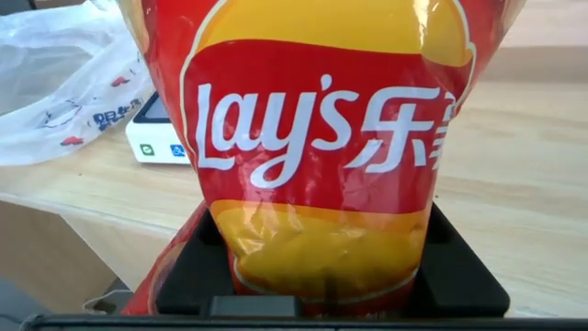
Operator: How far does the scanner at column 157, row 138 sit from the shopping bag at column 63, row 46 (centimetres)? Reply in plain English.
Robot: Around 37.8 cm, point to point.
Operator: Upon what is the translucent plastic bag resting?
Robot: On the light wooden surface.
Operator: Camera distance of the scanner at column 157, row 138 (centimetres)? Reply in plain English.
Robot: Estimated at 38.0 cm.
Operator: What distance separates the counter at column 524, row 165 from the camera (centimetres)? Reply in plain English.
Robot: Somewhere near 32.6 cm.
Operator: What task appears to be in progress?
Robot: A gripper appears to be handling a bag of Lay's chips at a counter.
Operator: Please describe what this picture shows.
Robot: A red and yellow Lay's bag fills the centre of the view in front of a dark gripper, with a light wooden surface, a translucent plastic bag and a white device with a dark top behind it.
